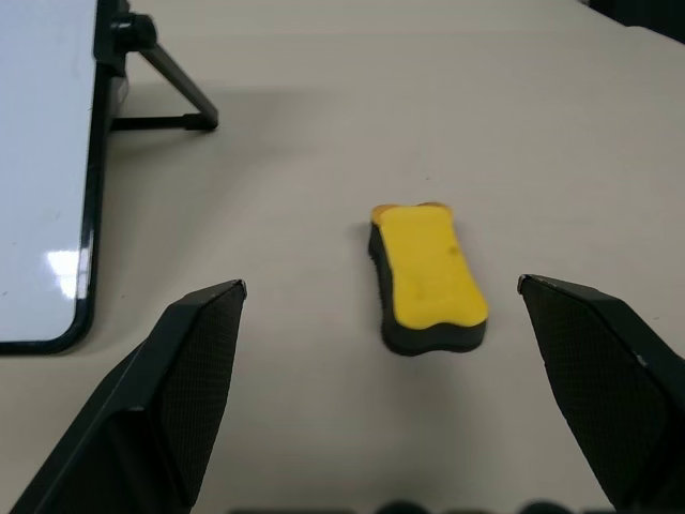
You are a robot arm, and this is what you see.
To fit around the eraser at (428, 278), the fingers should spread 36 mm.
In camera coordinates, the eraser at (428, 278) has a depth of 159 mm.
